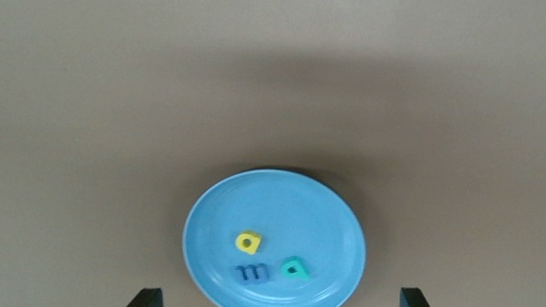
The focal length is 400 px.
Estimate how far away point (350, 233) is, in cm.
43.2
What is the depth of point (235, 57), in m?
0.390
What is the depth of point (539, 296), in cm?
45.8
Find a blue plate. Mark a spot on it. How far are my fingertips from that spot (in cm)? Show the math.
Where the fingertips would meet: at (283, 296), depth ≈ 16.4 cm
Blue plate: at (306, 265), depth ≈ 45.6 cm
Forward = object depth − fingertip depth = 45.6 − 16.4 = 29.2 cm
Right of the fingertips ≈ 0.8 cm
Down from the fingertips ≈ 7.5 cm
Straight-line distance = √(forward² + right² + down²) = √(29.2² + 0.8² + 7.5²) = 30.2 cm
